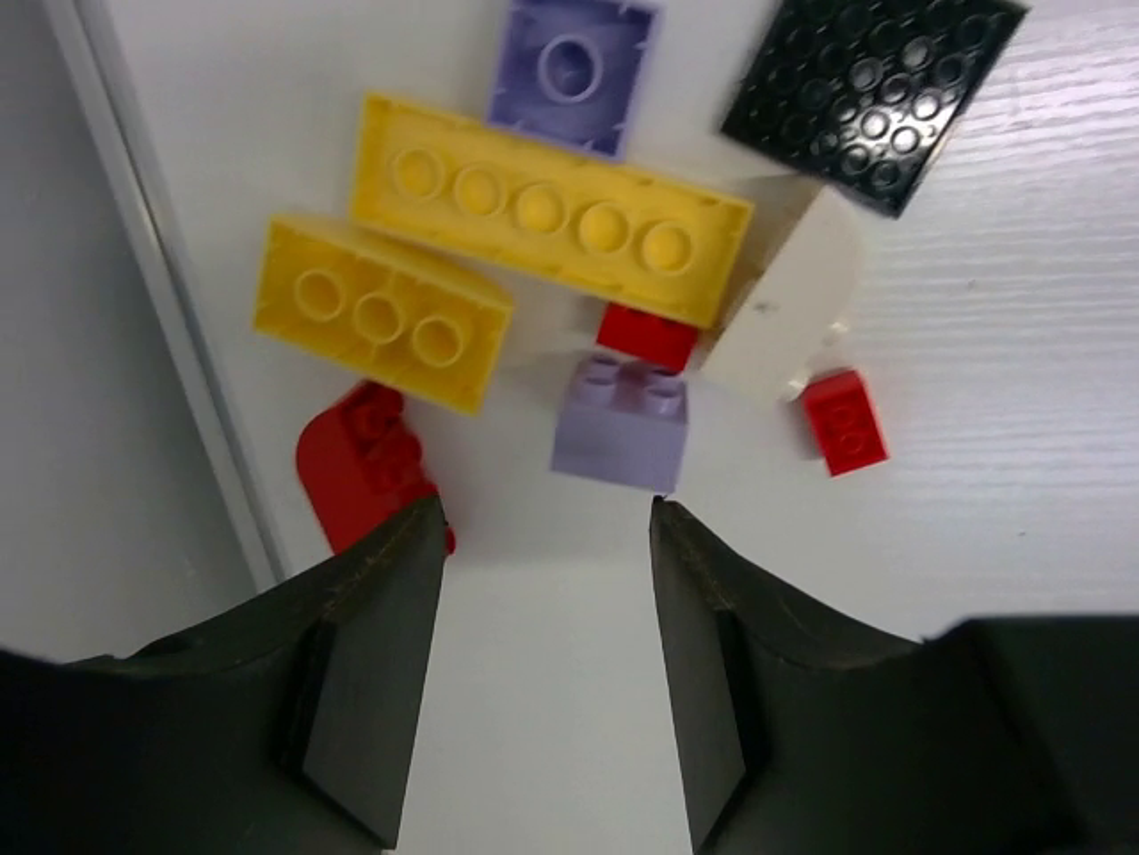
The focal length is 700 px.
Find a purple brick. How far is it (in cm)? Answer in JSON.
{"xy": [623, 426], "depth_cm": 16.8}
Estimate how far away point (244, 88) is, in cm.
17.8
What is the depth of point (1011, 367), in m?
0.178
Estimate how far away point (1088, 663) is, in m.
0.032
